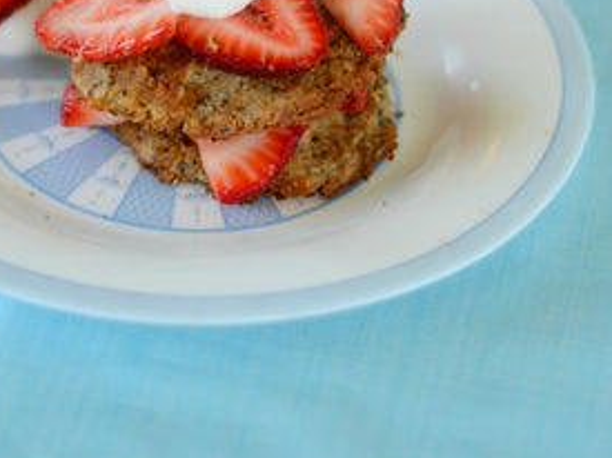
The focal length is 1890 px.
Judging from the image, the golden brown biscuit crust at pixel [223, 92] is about 81 mm long.
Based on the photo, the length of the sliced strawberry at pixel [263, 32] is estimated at 39 mm.
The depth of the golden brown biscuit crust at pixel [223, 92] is 529 mm.
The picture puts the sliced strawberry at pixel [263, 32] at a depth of 526 mm.
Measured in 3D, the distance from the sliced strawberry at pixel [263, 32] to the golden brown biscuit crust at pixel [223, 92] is 20 mm.
